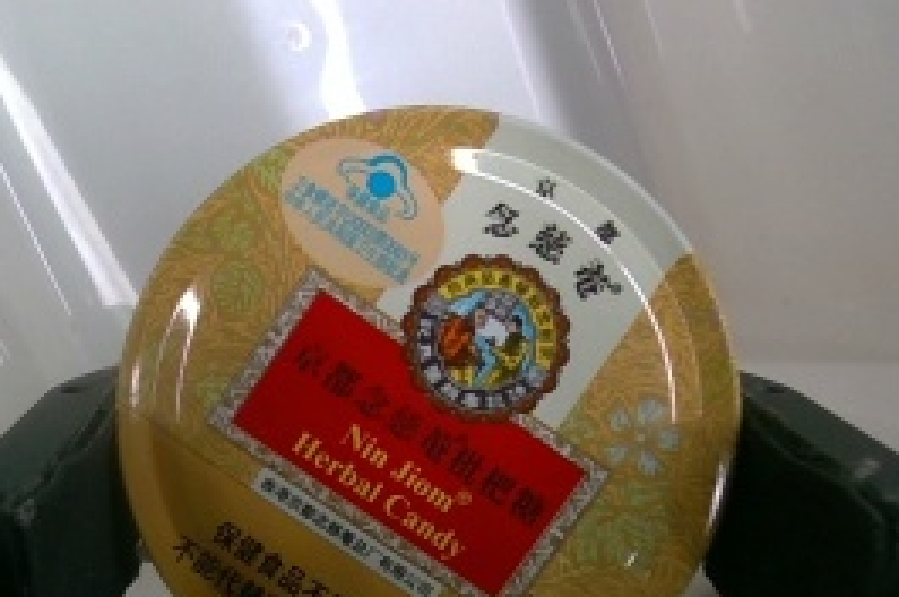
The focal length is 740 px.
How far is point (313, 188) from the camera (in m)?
0.076
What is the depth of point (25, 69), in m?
0.166
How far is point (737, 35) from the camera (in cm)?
18.7
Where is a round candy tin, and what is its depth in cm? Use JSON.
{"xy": [429, 378], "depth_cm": 7.8}
